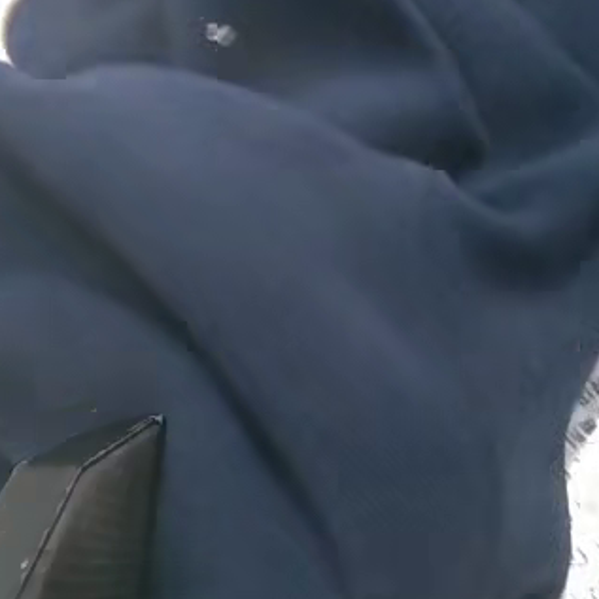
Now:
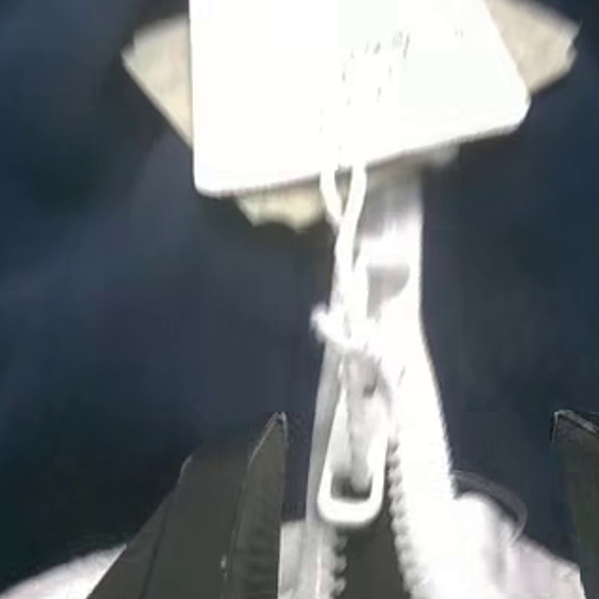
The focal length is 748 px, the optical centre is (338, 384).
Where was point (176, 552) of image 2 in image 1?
on the gripper
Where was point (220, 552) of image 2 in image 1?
on the gripper
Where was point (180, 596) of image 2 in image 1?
on the gripper
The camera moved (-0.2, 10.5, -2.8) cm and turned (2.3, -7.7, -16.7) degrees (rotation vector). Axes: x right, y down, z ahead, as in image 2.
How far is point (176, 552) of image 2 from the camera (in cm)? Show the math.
Match in image 1: it moves with the camera, so can't triangulate
Estimated depth ~ 7.0 cm
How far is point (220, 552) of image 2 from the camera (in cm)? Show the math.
Match in image 1: it moves with the camera, so can't triangulate
Estimated depth ~ 7.0 cm
